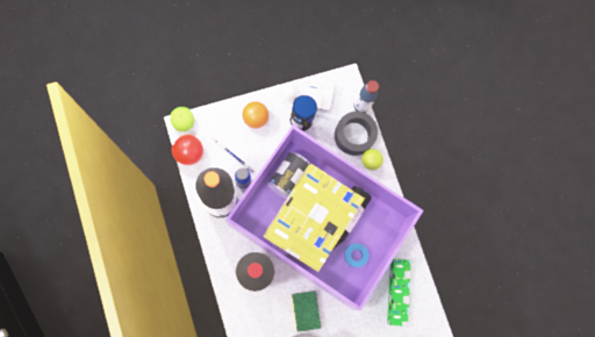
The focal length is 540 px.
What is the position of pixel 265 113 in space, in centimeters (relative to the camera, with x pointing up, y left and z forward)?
(14.8, 8.6, 145.3)

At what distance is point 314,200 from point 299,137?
0.625 ft

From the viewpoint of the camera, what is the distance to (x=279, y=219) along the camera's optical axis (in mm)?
1320

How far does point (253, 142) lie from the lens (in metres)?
1.496

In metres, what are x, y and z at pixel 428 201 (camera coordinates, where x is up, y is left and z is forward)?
(-0.143, -0.560, 2.311)

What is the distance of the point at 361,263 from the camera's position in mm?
1423

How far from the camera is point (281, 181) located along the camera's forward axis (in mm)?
1399

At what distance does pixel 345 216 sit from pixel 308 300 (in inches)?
9.61

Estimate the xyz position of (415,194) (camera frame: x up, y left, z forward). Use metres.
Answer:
(-0.114, -0.506, 2.314)

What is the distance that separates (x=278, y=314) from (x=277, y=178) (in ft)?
1.177

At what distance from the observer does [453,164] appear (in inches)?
92.82

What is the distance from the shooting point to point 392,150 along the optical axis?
7.708ft

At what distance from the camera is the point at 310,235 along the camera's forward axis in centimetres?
132.6

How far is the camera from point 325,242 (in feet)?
4.362

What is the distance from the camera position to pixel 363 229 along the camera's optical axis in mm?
1462
